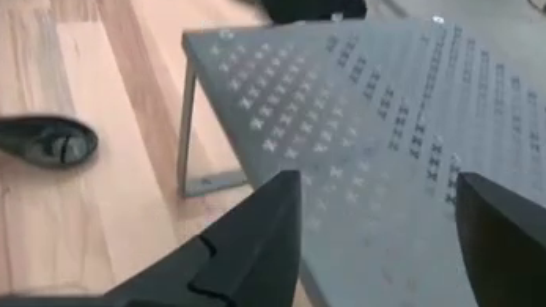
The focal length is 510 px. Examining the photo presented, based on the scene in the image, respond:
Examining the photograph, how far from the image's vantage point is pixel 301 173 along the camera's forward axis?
24.1 cm

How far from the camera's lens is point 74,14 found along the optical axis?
546mm

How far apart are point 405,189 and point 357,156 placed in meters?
0.03

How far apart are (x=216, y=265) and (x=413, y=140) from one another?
220mm

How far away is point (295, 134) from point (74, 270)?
0.581 feet

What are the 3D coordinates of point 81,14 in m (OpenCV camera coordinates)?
(-0.200, -0.146, 0.548)

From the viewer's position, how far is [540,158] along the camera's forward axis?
279 mm

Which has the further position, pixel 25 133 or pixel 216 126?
pixel 216 126

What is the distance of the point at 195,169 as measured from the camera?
1.371 feet

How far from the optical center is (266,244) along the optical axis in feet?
0.25

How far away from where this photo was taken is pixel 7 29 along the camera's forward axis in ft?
1.67

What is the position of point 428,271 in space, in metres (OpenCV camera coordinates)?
(0.065, 0.049, 0.212)

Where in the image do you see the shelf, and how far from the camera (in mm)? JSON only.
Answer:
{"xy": [457, 151], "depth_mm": 271}

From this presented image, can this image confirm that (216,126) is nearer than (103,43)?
Yes

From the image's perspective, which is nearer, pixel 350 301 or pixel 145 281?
pixel 145 281

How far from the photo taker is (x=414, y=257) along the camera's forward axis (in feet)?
0.71

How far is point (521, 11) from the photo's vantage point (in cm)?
300.0

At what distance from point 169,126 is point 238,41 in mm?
159
